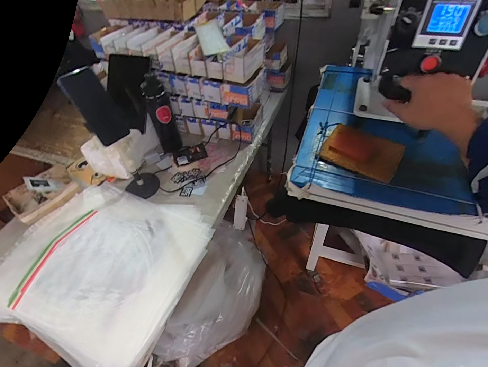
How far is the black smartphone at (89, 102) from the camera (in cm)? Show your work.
Edges: (70, 72), (119, 140)
True size across the line of sight: about 19.2 cm
Size in the image = sqrt((119 - 70)^2 + (140 - 72)^2) = 84 px
Focal length: about 250 px
Depth = focal length * true size / size in the image = 250 * 19.2 / 84 = 57.1 cm
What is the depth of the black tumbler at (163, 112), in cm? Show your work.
Edges: (148, 73), (173, 153)
True size across the line of sight: about 28.7 cm
Size in the image = sqrt((173 - 148)^2 + (153 - 73)^2) = 84 px
Depth = focal length * true size / size in the image = 250 * 28.7 / 84 = 85.4 cm
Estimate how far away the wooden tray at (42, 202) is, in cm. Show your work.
Edges: (12, 212), (68, 173)
True size across the line of sight: about 21.7 cm
Size in the image = sqrt((68 - 12)^2 + (212 - 173)^2) = 68 px
Depth = focal length * true size / size in the image = 250 * 21.7 / 68 = 79.8 cm
